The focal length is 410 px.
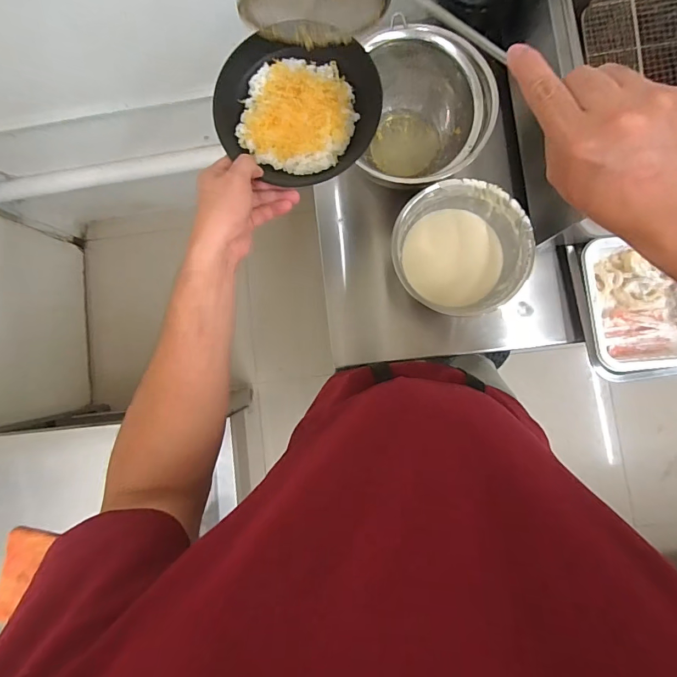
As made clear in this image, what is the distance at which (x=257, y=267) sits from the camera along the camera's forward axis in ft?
4.238

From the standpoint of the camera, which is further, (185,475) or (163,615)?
(185,475)

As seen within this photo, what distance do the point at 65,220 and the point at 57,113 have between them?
464 mm

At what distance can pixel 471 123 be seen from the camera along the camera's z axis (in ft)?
1.917

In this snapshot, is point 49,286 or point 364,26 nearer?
point 364,26

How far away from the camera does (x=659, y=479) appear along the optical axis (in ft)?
4.794

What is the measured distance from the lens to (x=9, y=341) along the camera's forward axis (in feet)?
3.807

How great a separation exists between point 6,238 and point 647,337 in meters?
1.496

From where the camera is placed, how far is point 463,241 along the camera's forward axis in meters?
0.624

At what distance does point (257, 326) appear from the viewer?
1366mm

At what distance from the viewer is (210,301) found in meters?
0.393

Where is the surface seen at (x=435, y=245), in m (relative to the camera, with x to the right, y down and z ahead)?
(0.150, -0.145, 0.629)

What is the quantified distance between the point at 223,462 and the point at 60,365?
2.131 ft

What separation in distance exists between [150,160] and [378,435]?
43.48 inches

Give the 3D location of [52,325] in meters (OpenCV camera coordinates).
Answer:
(-0.910, -0.044, 1.302)

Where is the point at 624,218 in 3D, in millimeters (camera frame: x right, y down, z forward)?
(181, -77, 259)

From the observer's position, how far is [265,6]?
0.368 meters

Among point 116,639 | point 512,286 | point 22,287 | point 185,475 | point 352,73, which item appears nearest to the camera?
point 116,639

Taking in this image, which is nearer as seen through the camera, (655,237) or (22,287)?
(655,237)

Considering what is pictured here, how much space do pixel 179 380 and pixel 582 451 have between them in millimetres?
1755

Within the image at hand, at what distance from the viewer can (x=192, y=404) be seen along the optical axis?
38.5cm

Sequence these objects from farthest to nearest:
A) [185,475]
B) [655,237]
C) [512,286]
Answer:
[512,286] → [185,475] → [655,237]

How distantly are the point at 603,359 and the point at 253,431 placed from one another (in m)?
1.091
